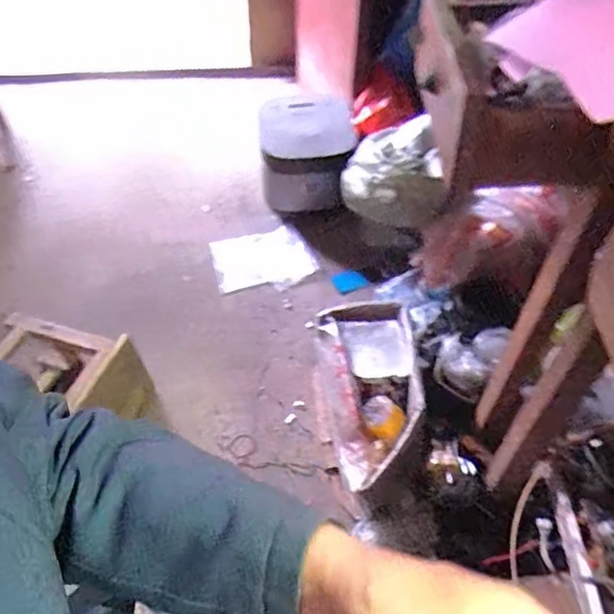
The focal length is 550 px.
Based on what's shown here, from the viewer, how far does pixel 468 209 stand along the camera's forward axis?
1142mm

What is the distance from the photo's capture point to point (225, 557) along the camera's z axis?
0.960ft

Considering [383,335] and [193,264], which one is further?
[193,264]

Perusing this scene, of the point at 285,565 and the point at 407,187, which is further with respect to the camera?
the point at 407,187

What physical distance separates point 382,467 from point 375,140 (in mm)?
862

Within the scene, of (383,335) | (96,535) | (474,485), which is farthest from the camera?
(383,335)

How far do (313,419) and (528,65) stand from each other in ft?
2.561

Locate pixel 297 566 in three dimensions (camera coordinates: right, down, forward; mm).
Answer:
(-4, 128, 272)

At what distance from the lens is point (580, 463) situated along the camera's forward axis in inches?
33.12

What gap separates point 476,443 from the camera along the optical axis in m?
1.001

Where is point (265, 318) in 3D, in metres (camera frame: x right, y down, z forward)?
(-0.100, 0.029, 1.330)

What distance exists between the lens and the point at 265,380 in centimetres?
124.6

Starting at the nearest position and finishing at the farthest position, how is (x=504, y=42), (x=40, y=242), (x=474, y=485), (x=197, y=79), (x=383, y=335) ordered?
1. (x=504, y=42)
2. (x=474, y=485)
3. (x=383, y=335)
4. (x=40, y=242)
5. (x=197, y=79)

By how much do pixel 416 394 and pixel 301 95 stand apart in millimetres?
1051

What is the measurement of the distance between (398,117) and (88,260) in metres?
1.000

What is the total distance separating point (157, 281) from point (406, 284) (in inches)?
25.69

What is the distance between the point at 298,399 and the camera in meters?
1.214

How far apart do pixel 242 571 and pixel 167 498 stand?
0.064 metres

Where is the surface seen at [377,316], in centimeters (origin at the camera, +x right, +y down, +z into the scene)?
(14.3, 2.0, 111.8)

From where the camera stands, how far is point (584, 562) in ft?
2.296

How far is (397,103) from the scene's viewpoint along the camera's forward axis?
1.600 meters

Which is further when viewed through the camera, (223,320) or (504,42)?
(223,320)

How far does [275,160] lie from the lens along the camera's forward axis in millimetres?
1373
